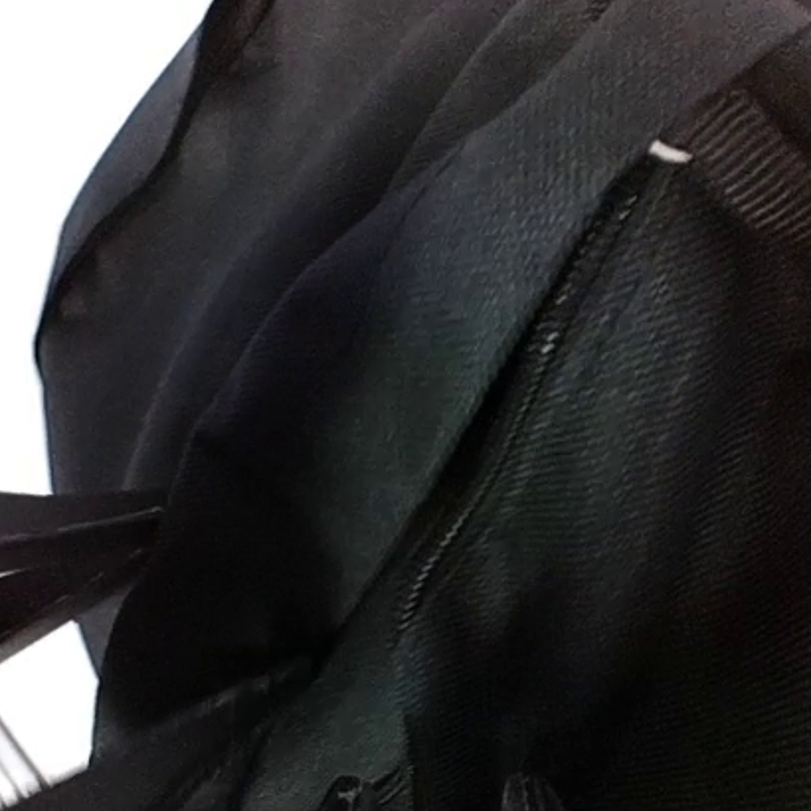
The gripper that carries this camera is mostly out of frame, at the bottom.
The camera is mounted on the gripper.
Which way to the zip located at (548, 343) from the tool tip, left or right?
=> Looks like right.
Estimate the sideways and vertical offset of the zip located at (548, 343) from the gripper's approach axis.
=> Shift 0.011 m right and 0.062 m up.
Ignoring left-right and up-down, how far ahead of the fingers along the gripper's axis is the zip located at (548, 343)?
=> The zip located at (548, 343) is 0.025 m ahead.
